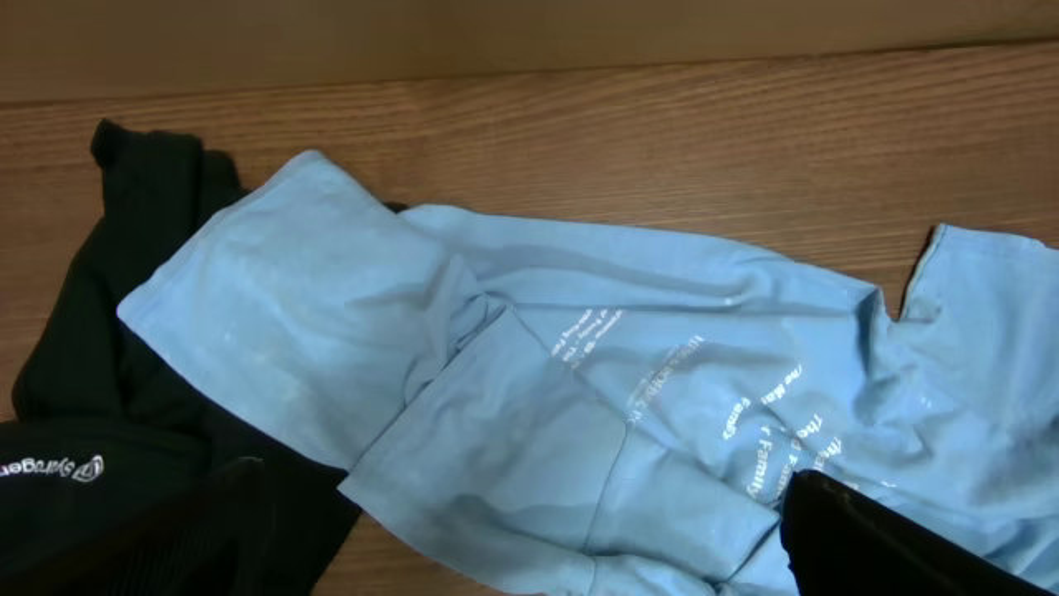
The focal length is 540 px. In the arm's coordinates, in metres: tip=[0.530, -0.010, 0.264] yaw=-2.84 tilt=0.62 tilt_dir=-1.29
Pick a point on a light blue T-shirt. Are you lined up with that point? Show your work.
Light blue T-shirt: pixel (571, 386)
Spot straight below the gripper: (522, 413)
Gap right in the image ≈ 0.033 m
Gap up in the image ≈ 0.019 m
Image right, in the arm's axes = (cos(yaw), sin(yaw)) = (cos(-2.84), sin(-2.84)) = (-0.955, -0.297)
Image up, in the arm's axes = (-sin(yaw), cos(yaw)) = (0.297, -0.955)
Move = gap right × image right + gap up × image up = 0.033 × (-0.955, -0.297) + 0.019 × (0.297, -0.955) = (-0.026, -0.028) m
Goal = tip + move = (0.530, -0.010) + (-0.026, -0.028) = (0.504, -0.038) m
Distance to move = √((-0.026)² + (-0.028)²) = 0.038 m
Lined up (within 0.02 m)? 0.038 ≥ 0.02, so no
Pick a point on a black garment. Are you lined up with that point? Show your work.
Black garment: pixel (93, 374)
Spot straight below the gripper: (522, 413)
Gap right in the image ≈ -0.276 m
Gap up in the image ≈ 0.023 m
Image right, in the arm's axes = (cos(yaw), sin(yaw)) = (cos(-2.84), sin(-2.84)) = (-0.955, -0.297)
Image up, in the arm's axes = (-sin(yaw), cos(yaw)) = (0.297, -0.955)
Move = gap right × image right + gap up × image up = -0.276 × (-0.955, -0.297) + 0.023 × (0.297, -0.955) = (0.270, 0.060) m
Goal = tip + move = (0.530, -0.010) + (0.270, 0.060) = (0.800, 0.050) m
Distance to move = √(0.270² + 0.060²) = 0.277 m
Lined up (within 0.02 m)? 0.277 ≥ 0.02, so no
